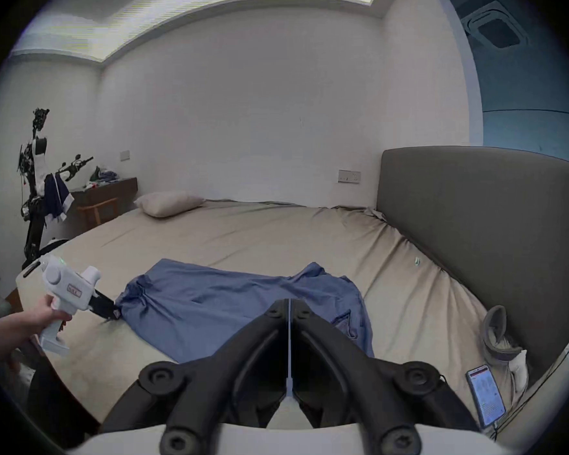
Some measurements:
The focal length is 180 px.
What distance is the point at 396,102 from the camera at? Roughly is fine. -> Looks like 105 centimetres.
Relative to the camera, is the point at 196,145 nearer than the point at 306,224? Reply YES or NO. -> NO
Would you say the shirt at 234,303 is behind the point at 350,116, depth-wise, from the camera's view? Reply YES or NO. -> NO
